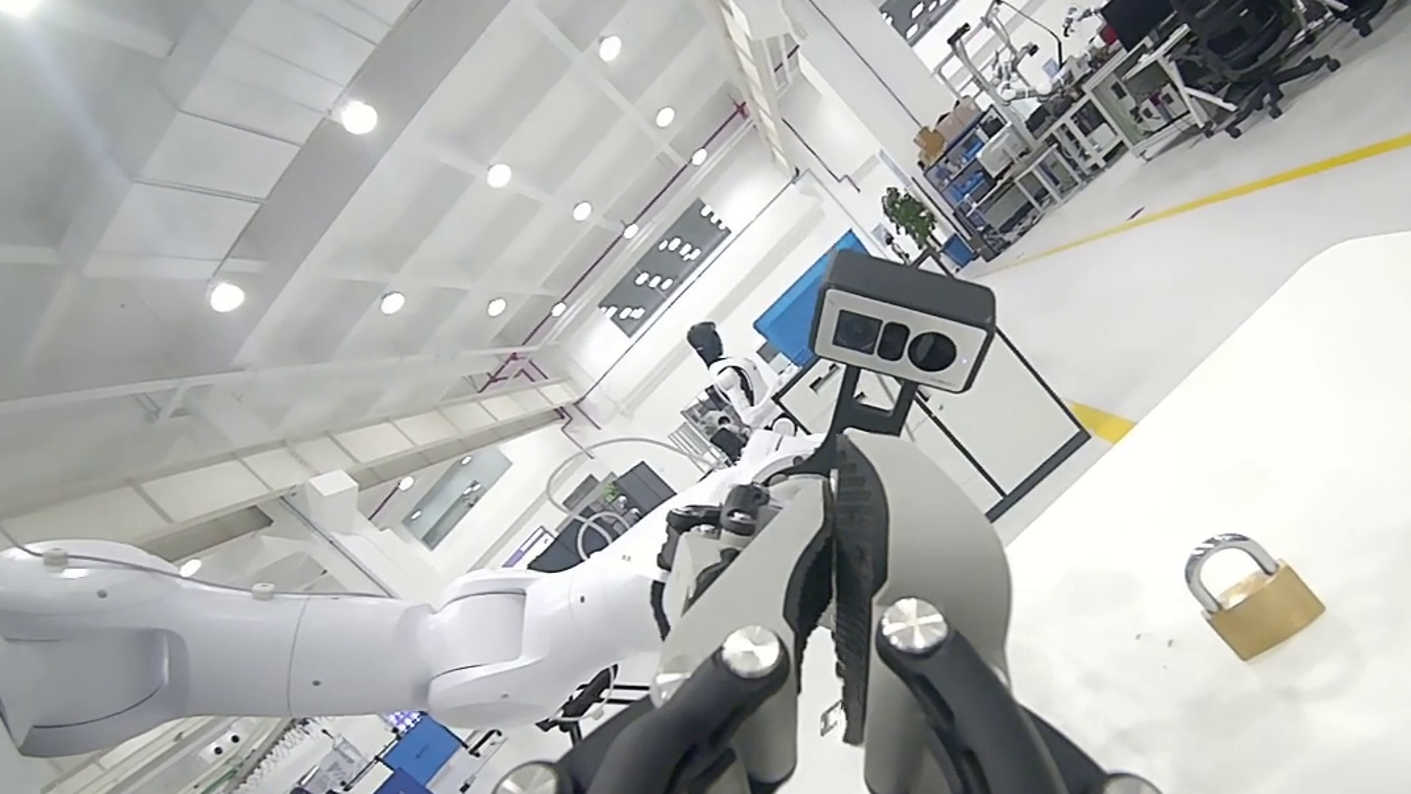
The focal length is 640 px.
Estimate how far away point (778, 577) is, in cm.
10.3
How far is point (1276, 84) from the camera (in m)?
3.508
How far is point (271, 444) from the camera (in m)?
4.662
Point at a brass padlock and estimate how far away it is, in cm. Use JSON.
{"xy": [1258, 612], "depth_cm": 28.5}
